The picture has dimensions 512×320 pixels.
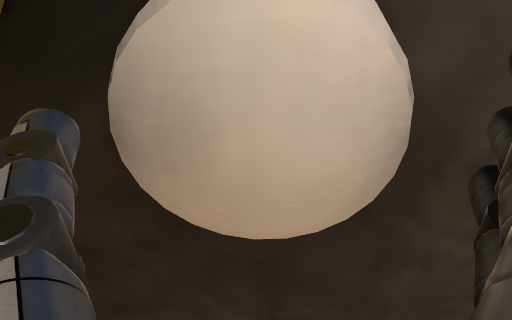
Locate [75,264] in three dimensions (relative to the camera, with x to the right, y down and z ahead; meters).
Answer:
(-0.043, 0.025, 0.099)

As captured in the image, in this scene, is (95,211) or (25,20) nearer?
(25,20)

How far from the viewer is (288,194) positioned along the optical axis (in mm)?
141

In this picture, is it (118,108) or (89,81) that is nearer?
(118,108)

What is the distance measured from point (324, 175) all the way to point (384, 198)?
10.4cm

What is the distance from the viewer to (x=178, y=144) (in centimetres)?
13.1

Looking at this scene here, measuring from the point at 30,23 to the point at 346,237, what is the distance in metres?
0.20

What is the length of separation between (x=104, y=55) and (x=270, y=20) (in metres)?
0.11

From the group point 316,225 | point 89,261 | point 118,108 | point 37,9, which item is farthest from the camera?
point 89,261

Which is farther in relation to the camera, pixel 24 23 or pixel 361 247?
pixel 361 247

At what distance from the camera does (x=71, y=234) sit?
0.346 feet

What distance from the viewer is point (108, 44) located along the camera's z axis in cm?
18.3

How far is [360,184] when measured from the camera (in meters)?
0.14

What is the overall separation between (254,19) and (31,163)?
0.07 meters

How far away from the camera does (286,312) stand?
0.30 metres

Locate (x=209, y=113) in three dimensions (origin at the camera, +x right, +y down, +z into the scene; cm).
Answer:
(-1.4, -1.4, 12.3)

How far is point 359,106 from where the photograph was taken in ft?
0.39

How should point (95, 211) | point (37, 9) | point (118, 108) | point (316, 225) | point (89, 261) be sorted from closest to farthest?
point (118, 108) < point (316, 225) < point (37, 9) < point (95, 211) < point (89, 261)

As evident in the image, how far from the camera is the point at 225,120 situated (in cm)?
12.4

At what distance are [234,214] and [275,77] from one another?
0.182 ft

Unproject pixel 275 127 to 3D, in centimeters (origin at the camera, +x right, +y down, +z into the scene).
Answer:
(0.6, -1.0, 12.5)

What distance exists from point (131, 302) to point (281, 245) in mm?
128

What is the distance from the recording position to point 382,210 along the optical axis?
0.23 metres
